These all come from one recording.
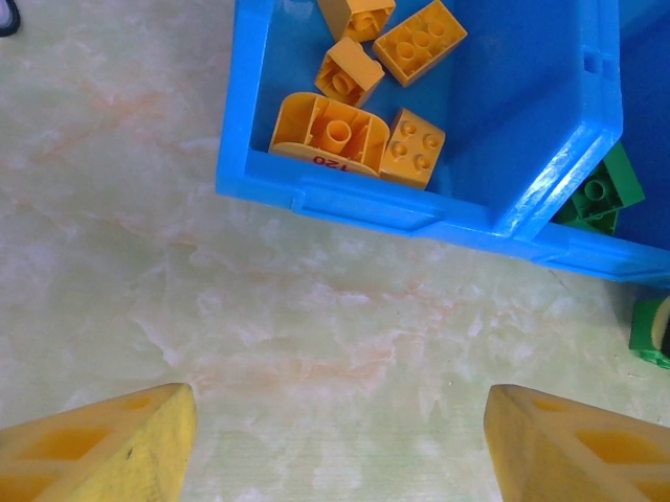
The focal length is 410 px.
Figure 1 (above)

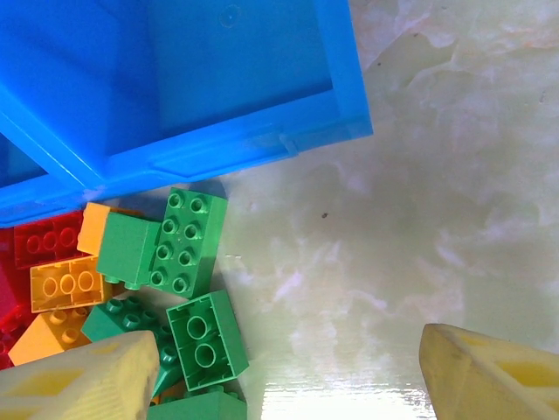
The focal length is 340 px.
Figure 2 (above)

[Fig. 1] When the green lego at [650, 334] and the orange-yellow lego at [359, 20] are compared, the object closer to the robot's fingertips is the orange-yellow lego.
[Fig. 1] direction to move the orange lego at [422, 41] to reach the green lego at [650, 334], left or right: right
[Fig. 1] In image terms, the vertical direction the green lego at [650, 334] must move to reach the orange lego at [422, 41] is up.
